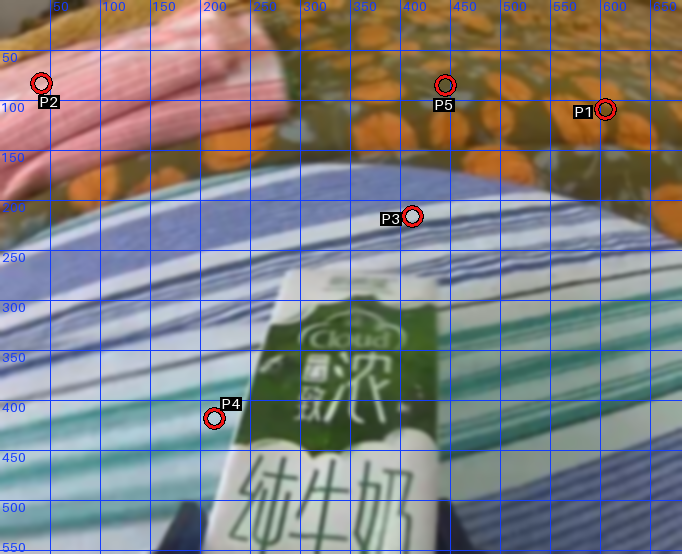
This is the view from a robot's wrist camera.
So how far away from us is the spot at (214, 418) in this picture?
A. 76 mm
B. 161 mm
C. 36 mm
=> B.
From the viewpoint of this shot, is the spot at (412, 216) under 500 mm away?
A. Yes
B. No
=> A.
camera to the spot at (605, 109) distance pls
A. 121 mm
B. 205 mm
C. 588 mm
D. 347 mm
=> D.
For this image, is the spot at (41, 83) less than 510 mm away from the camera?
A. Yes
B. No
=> A.
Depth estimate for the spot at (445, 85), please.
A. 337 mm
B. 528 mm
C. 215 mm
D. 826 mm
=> A.
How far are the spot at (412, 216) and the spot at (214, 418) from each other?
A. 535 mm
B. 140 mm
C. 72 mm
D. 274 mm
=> B.
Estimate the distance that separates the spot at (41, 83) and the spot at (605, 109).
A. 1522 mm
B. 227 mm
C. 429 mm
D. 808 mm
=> C.
